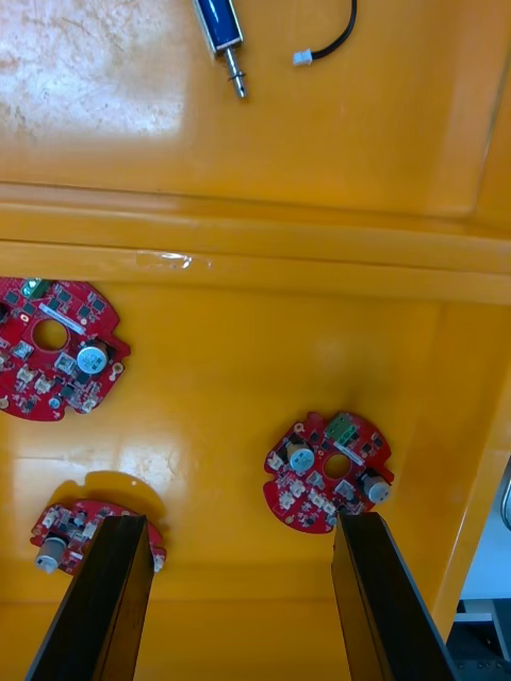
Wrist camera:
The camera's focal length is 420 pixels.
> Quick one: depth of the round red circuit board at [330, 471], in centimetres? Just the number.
29.0
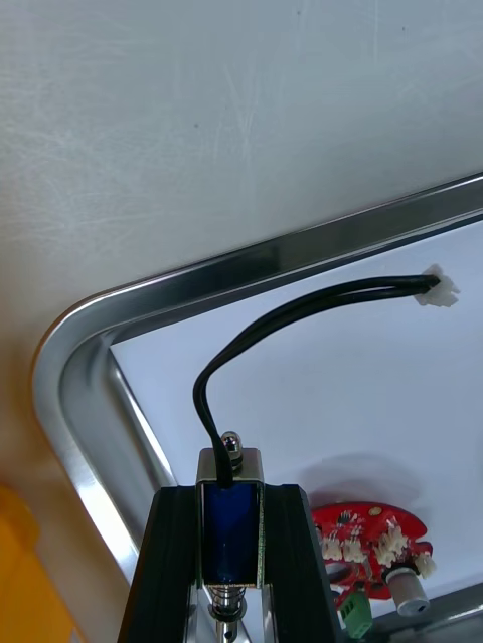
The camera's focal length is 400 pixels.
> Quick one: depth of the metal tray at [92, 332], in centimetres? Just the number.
12.7
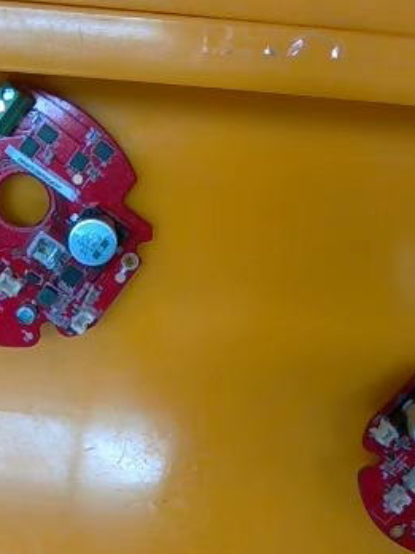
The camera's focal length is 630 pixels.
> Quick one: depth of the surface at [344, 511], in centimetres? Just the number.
27.1
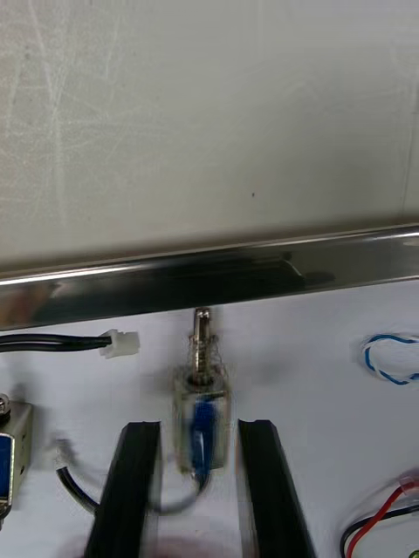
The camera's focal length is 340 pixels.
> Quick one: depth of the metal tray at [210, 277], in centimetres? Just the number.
8.7
